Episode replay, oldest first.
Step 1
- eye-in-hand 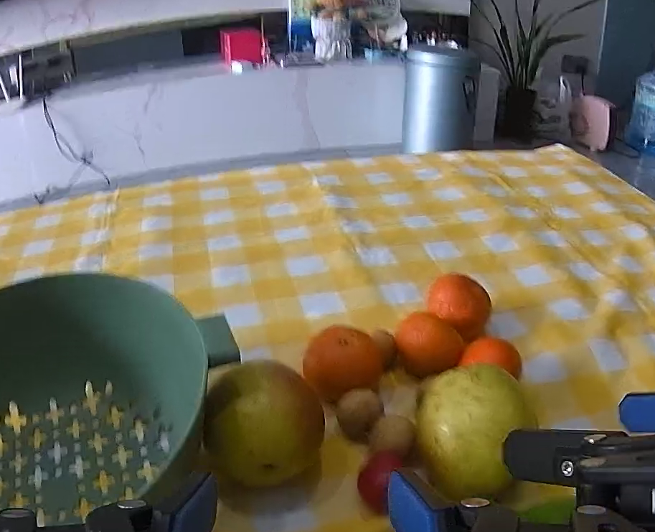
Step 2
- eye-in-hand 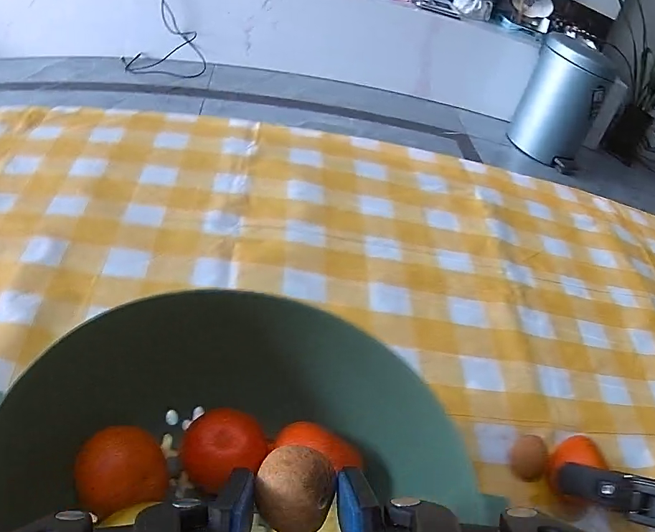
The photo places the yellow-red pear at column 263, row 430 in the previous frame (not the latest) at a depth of 220 mm.
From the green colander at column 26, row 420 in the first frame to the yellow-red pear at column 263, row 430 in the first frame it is 154 mm.
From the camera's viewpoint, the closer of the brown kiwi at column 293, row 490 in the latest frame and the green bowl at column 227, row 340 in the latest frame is the brown kiwi.
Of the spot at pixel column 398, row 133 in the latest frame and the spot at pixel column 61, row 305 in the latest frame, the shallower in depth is the spot at pixel column 61, row 305 in the latest frame.
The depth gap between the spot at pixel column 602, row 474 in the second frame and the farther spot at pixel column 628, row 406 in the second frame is 124 mm.
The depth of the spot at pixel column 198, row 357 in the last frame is 256 mm.
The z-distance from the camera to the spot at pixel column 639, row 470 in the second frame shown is 320 mm.
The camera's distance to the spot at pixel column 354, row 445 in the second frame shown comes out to 257 mm.
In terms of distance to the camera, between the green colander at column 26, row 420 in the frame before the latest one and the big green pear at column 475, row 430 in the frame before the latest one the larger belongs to the green colander.
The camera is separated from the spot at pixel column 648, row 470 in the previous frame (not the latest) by 112 mm.
